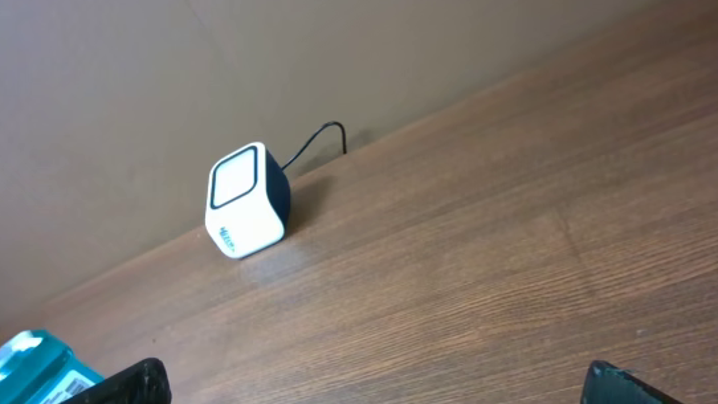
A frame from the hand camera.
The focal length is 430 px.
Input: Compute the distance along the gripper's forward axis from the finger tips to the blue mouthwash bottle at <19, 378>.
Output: 141 millimeters
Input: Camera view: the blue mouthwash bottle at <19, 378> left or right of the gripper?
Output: Left
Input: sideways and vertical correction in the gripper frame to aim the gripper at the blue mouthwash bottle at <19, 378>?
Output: 238 millimeters left, 141 millimeters down
